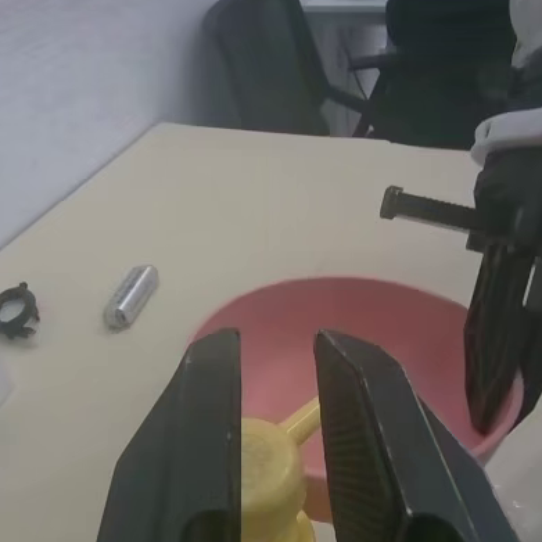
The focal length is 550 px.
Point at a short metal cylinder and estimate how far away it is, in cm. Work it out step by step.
Pixel: (130, 294)
Opposite edges: (111, 329), (152, 266)
Span in the image = √((152 - 111)² + (329 - 266)²) = 75 px
Physical span ≈ 6.9 cm
Distance = focal length × physical span / span in the image = 550 × 6.9 / 75 = 50.6 cm
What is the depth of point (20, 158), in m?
0.676
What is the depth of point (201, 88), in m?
0.929
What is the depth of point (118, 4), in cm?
76.3
